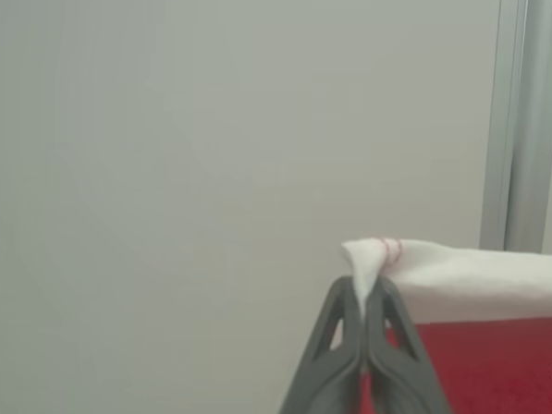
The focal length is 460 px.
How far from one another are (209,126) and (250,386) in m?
0.218

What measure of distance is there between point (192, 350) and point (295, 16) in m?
0.279

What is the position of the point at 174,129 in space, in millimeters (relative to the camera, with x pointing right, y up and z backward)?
(-74, 57, -367)

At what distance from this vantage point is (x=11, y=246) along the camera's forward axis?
36.4 cm

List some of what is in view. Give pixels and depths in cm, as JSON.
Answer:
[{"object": "upright aluminium post", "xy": [522, 72], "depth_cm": 39.7}]

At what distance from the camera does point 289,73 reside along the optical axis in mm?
371

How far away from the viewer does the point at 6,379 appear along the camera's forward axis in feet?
1.222

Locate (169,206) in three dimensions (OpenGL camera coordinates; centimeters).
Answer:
(-7.9, 0.0, -37.3)

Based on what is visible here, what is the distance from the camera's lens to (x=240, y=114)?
371mm

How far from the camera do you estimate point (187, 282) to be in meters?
0.380

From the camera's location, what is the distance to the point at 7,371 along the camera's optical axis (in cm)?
37.2

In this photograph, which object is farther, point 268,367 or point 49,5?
point 268,367

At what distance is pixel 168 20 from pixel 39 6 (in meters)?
0.083

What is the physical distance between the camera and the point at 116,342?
14.90 inches

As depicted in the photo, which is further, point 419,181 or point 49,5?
point 419,181

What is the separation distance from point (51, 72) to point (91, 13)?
50 mm

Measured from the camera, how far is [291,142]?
0.378 meters
